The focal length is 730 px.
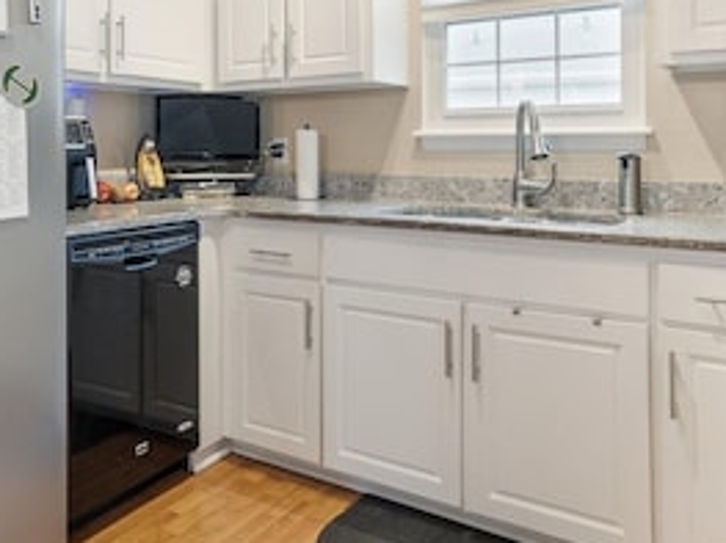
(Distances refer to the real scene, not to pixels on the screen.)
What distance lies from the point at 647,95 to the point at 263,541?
1920mm

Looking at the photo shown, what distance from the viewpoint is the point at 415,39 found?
2911mm

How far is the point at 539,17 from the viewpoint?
2726 mm

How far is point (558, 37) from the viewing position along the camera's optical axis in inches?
107

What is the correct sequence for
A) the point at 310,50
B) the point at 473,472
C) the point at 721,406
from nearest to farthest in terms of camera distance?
1. the point at 721,406
2. the point at 473,472
3. the point at 310,50

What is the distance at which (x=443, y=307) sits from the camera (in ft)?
7.56

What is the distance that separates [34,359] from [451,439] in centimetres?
124

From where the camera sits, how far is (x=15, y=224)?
5.49ft

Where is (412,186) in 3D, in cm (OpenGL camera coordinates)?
(19, 37, -299)

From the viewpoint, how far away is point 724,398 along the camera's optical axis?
1970mm

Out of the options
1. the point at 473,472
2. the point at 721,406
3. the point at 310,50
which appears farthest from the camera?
the point at 310,50

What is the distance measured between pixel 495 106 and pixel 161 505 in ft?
6.16

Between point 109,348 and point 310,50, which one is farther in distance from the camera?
point 310,50

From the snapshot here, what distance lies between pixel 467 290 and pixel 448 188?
774mm

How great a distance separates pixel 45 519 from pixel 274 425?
3.08 feet

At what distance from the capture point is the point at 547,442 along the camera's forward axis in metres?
2.21

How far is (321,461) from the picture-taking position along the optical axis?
8.62 ft

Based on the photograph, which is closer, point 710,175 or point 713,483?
point 713,483

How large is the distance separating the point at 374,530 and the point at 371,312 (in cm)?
65

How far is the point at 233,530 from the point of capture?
2386 mm

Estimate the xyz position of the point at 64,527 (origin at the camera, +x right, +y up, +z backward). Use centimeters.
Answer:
(-80, -66, -199)

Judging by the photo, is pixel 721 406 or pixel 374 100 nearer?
pixel 721 406

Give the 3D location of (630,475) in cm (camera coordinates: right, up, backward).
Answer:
(69, -51, -212)
